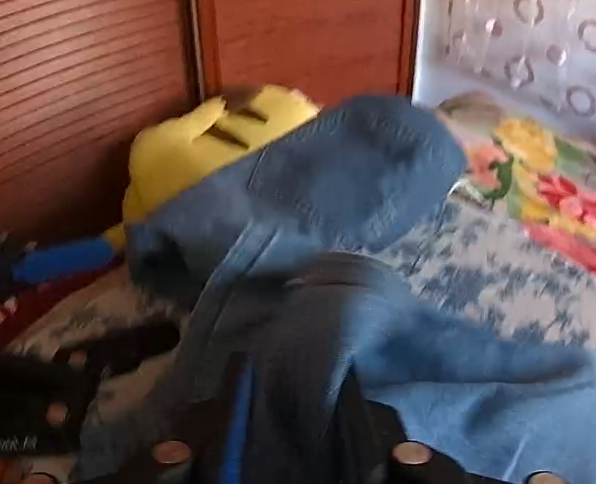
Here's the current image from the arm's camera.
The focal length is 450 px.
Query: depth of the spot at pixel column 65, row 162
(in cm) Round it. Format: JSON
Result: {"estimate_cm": 71}
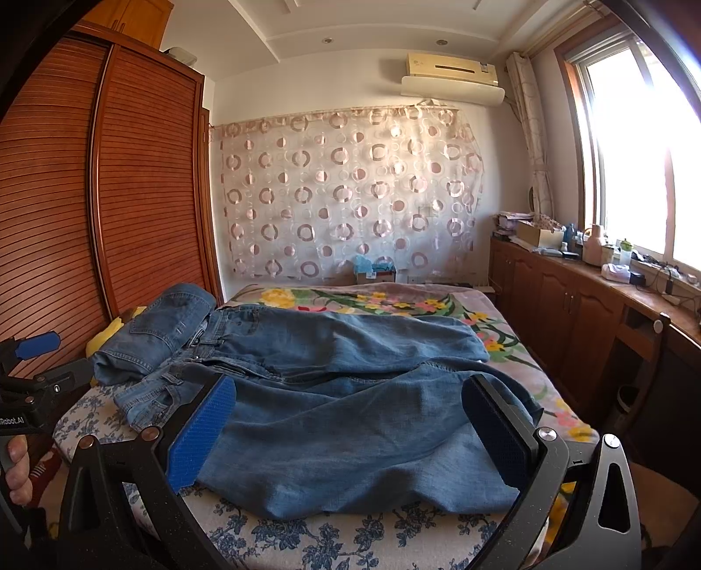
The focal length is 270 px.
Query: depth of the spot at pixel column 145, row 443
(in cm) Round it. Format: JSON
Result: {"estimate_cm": 6}
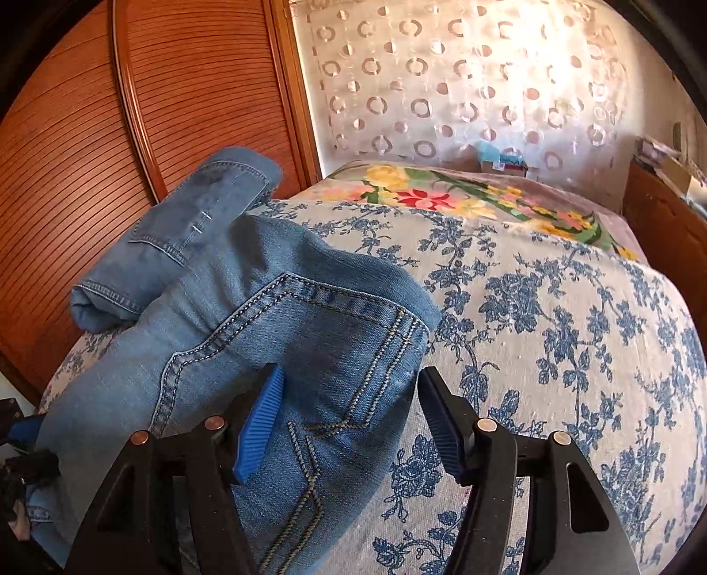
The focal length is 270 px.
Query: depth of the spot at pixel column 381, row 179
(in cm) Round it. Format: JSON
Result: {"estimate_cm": 103}
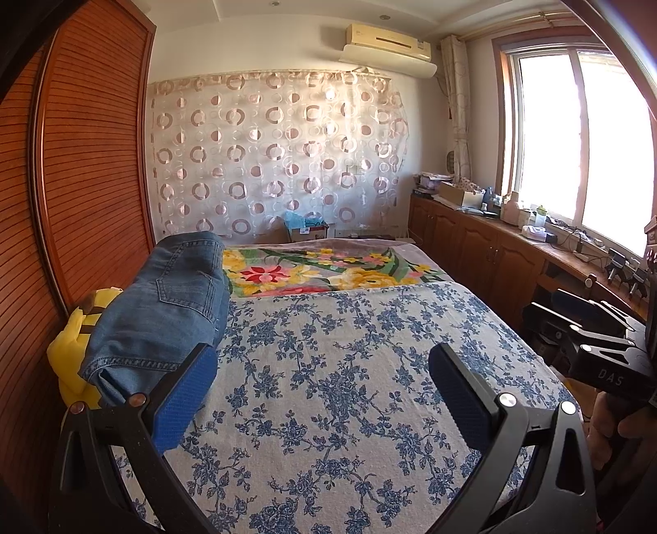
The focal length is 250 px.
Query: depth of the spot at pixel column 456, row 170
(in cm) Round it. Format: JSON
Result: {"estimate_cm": 180}
